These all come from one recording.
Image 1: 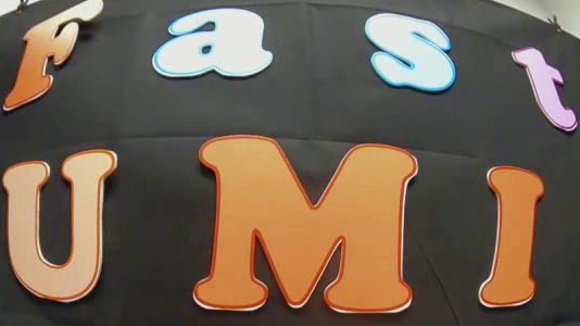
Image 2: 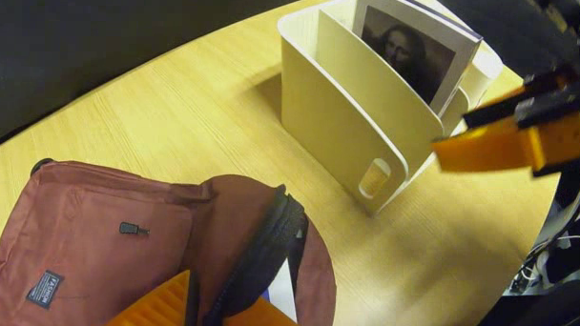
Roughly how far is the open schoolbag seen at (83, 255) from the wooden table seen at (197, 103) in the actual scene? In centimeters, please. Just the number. 34.8
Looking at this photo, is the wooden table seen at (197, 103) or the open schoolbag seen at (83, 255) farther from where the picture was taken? wooden table
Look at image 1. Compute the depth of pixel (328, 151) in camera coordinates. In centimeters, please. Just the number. 62.2
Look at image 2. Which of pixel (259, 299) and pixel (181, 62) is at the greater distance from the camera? pixel (181, 62)
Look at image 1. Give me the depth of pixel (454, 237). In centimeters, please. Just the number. 60.7
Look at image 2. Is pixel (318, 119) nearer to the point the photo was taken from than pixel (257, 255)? No.
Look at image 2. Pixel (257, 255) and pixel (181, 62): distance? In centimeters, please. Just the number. 56.0
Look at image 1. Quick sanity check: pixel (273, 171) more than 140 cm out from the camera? No.
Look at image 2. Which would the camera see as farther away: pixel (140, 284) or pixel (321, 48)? pixel (321, 48)
